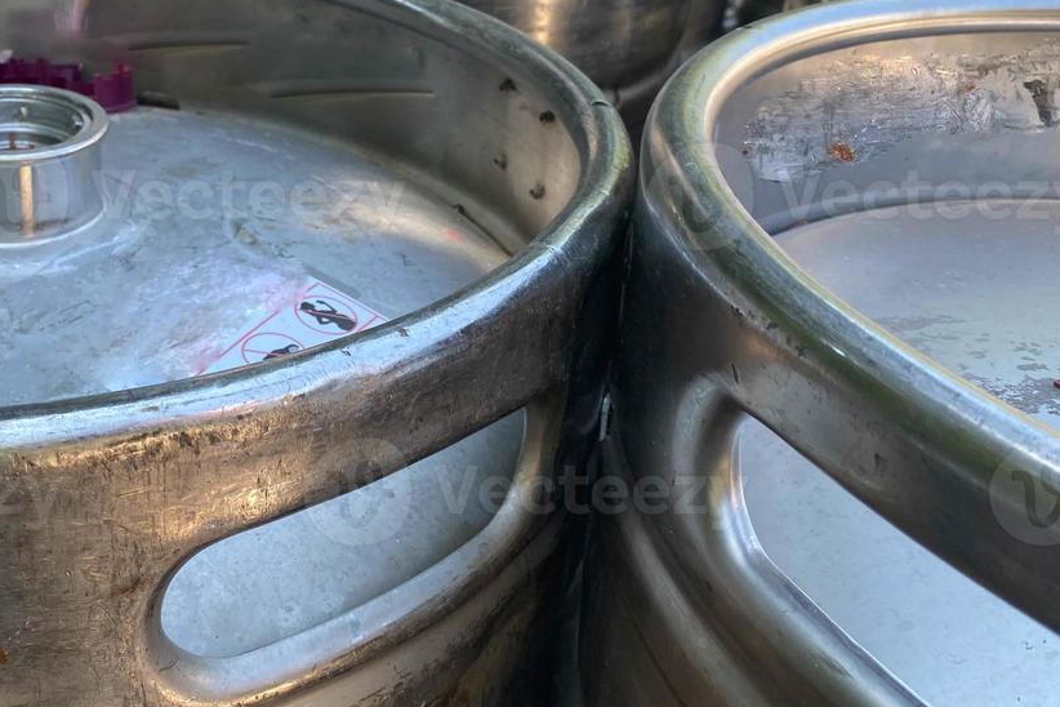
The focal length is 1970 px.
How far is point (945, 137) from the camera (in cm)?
79.2
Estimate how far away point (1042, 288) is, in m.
0.72
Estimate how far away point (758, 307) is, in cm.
58.0
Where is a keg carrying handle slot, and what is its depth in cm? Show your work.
Pixel: (410, 592)
Endpoints: (188, 699), (596, 413)
Size in pixels = sqrt((596 - 188)^2 + (699 - 413)^2) = 498 px
Real size: about 16.1 cm
Distance from the camera = focal length * real size / size in pixels = 1970 * 16.1 / 498 = 63.7 cm
